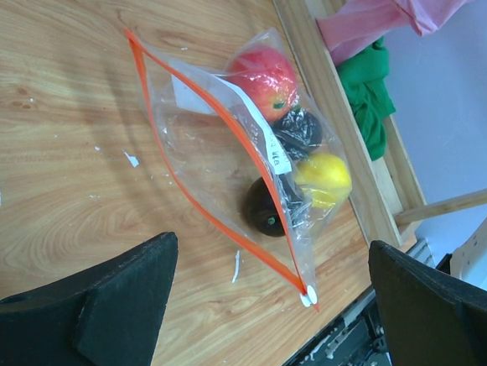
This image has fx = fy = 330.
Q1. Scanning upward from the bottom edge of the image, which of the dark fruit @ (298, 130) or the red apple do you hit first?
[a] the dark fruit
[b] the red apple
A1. [a] the dark fruit

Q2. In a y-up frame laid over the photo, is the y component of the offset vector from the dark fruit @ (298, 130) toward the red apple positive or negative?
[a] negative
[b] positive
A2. [b] positive

